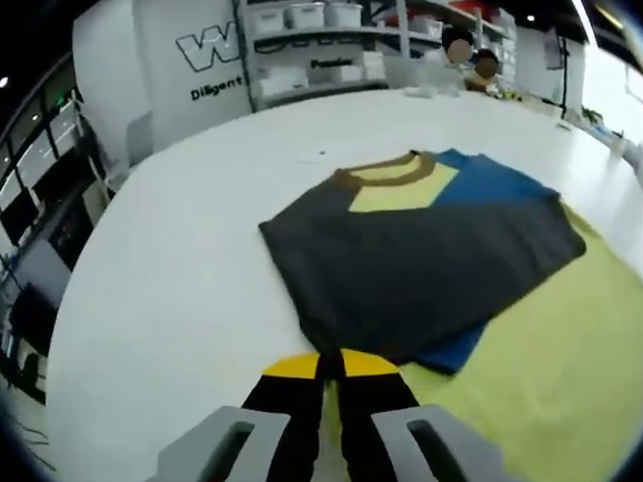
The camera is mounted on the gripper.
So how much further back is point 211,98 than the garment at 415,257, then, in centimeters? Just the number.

170.4

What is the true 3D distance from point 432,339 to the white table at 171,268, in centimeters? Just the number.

23.0

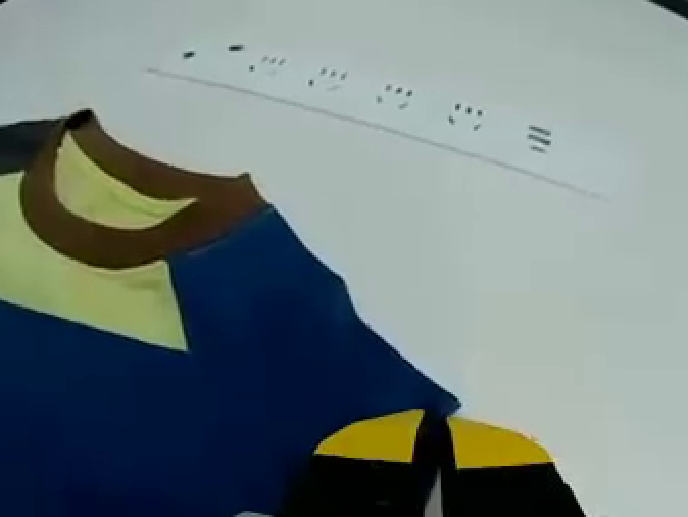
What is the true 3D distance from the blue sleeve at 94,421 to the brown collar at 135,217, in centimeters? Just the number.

8.6

